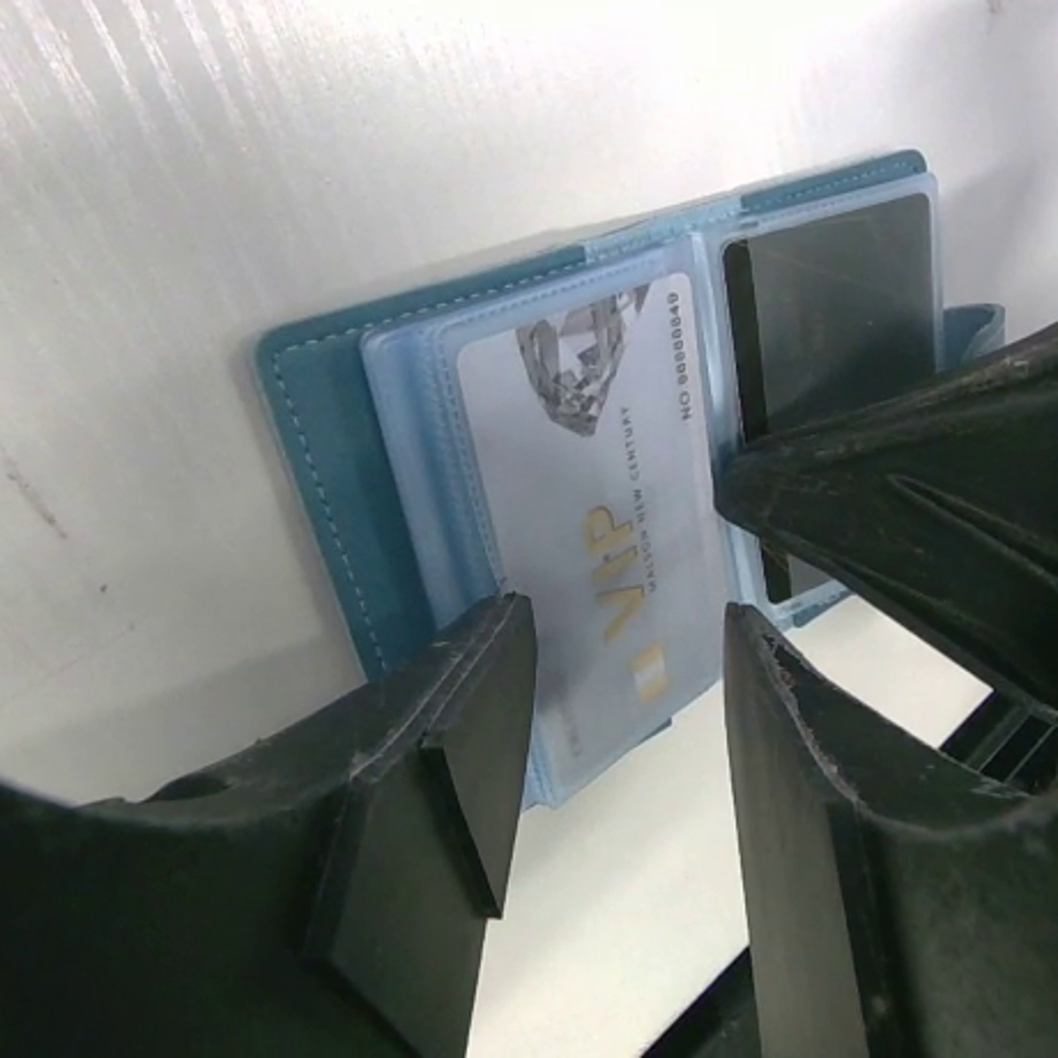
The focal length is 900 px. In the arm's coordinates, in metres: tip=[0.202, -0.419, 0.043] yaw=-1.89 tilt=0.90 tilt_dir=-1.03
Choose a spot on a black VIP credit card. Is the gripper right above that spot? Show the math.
Black VIP credit card: pixel (831, 297)
Going straight down, the gripper lands at: (569, 586)
Error right in the image ≈ 0.067 m
Error up in the image ≈ 0.050 m
Image right, in the arm's axes = (cos(yaw), sin(yaw)) = (cos(-1.89), sin(-1.89)) = (-0.314, -0.949)
Image up, in the arm's axes = (-sin(yaw), cos(yaw)) = (0.949, -0.314)
Move = error right * image right + error up * image up = 0.067 * (-0.314, -0.949) + 0.050 * (0.949, -0.314) = (0.026, -0.079) m
Goal = tip + move = (0.202, -0.419) + (0.026, -0.079) = (0.228, -0.498) m
Distance to move = sqrt(0.026^2 + (-0.079)^2) = 0.083 m
Lined up (within 0.02 m)? 0.083 >= 0.02, so no
